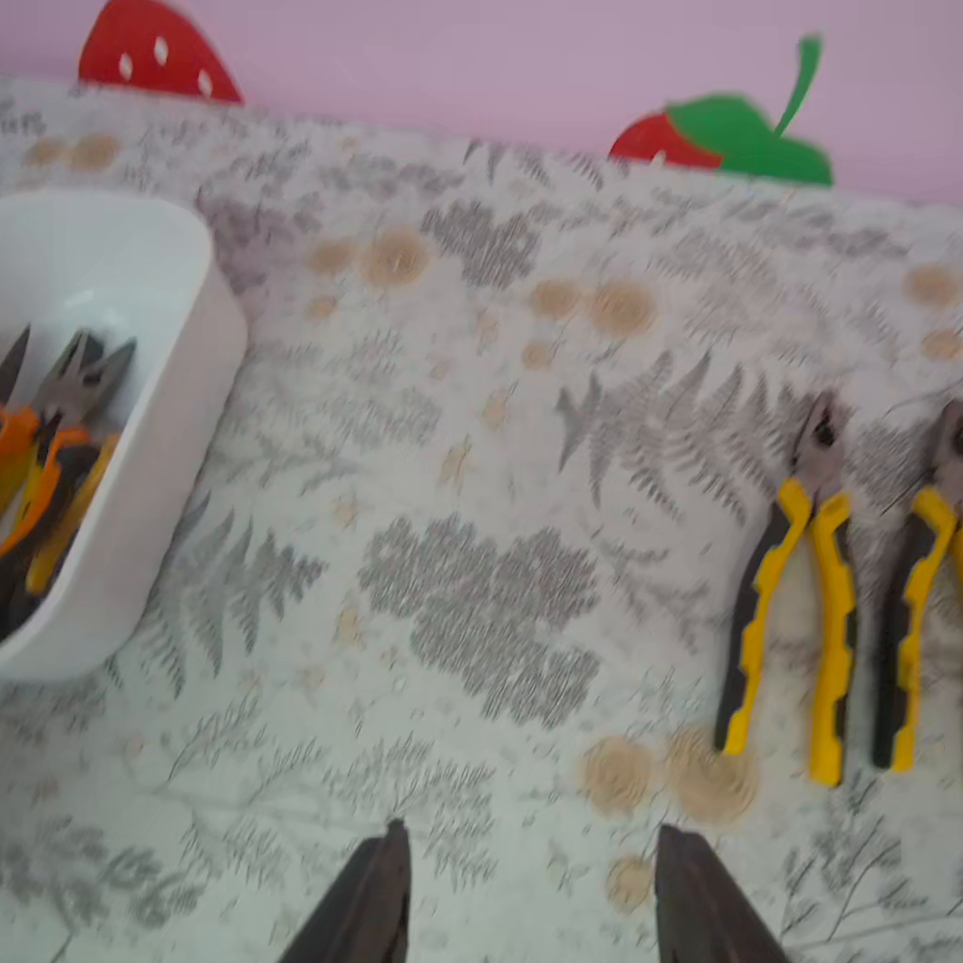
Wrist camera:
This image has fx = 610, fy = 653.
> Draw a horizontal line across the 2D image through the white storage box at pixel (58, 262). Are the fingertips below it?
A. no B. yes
B
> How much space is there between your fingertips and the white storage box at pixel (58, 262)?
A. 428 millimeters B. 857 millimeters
A
